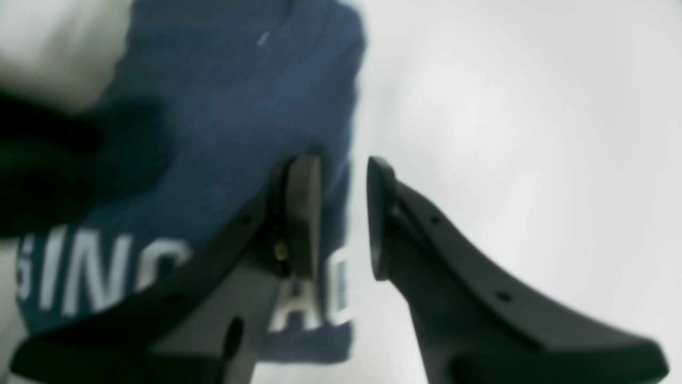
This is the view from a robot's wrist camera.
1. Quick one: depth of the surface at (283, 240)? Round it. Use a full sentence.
Judging by eye, the surface at (283, 240) is 9 centimeters from the camera.
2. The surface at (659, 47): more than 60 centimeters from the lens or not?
no
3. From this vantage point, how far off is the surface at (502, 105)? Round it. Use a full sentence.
Relative to the camera, the surface at (502, 105) sits at a depth of 23 centimeters.
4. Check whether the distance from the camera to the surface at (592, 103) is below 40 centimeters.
yes
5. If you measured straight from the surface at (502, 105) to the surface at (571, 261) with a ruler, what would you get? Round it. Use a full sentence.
In the real scene, the surface at (502, 105) and the surface at (571, 261) are separated by 13 centimeters, point to point.
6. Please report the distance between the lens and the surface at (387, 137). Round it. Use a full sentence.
The surface at (387, 137) lies at roughly 21 centimeters from the camera.
